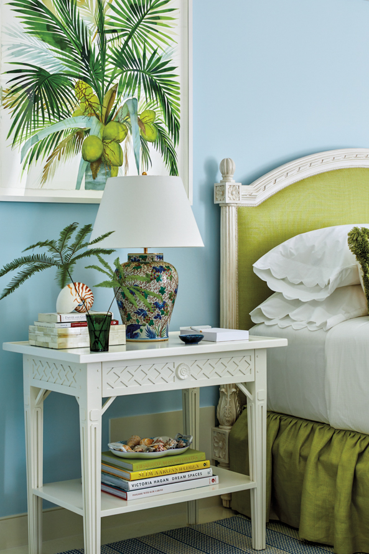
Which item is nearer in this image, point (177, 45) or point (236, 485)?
point (236, 485)

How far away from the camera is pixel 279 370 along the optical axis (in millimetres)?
2706

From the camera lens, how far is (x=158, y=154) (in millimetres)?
2756

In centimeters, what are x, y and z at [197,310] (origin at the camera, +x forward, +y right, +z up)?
(288, 5, -14)

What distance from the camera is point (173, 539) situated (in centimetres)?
252

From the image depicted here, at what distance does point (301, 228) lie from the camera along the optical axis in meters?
3.04

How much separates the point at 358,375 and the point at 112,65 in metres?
1.48

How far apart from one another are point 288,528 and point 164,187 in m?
1.36

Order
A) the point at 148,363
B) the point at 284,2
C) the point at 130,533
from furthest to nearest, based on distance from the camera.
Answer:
the point at 284,2, the point at 130,533, the point at 148,363

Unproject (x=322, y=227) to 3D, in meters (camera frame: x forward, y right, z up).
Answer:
(3.12, 0.62, 0.22)

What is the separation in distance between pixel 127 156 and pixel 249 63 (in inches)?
29.8

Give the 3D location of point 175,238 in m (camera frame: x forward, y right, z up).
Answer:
(2.28, -0.03, 0.13)

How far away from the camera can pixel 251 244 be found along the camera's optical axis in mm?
2907

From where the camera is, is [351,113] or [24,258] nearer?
[24,258]

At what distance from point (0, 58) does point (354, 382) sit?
1680 millimetres

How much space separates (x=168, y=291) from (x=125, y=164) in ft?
1.96

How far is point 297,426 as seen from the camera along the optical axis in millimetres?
2622

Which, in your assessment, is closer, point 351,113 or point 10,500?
point 10,500

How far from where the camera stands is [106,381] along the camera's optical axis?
6.81 feet

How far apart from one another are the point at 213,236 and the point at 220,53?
2.58 feet

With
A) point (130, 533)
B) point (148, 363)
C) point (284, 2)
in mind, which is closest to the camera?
point (148, 363)

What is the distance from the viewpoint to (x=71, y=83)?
2576 mm

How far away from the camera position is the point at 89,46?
8.56ft
